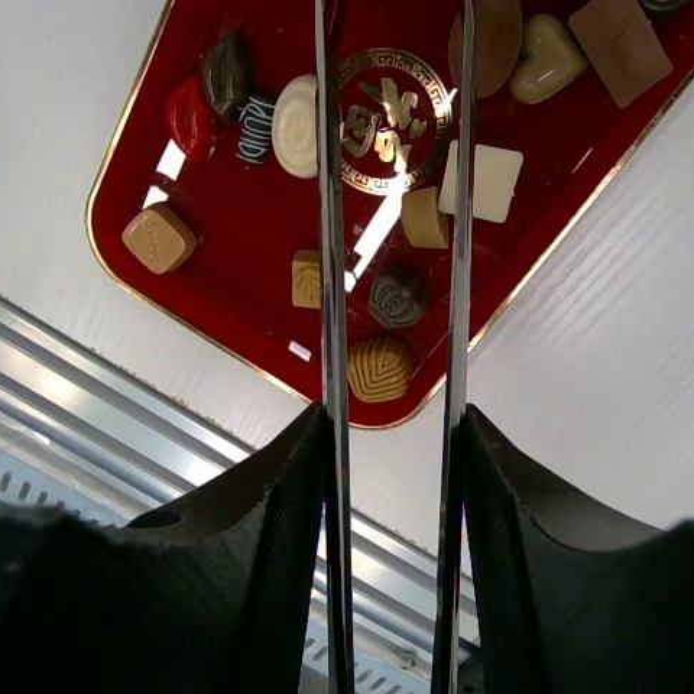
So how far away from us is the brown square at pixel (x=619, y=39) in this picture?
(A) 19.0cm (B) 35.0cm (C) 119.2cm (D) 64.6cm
A

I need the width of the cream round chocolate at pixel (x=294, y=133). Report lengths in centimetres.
1.7cm

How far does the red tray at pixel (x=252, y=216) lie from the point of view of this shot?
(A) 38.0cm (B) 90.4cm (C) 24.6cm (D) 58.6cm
C

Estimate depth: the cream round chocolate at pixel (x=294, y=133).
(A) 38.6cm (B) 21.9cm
B

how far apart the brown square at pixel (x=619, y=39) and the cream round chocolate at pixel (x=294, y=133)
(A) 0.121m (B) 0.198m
A

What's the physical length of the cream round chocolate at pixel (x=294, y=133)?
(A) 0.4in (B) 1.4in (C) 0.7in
B

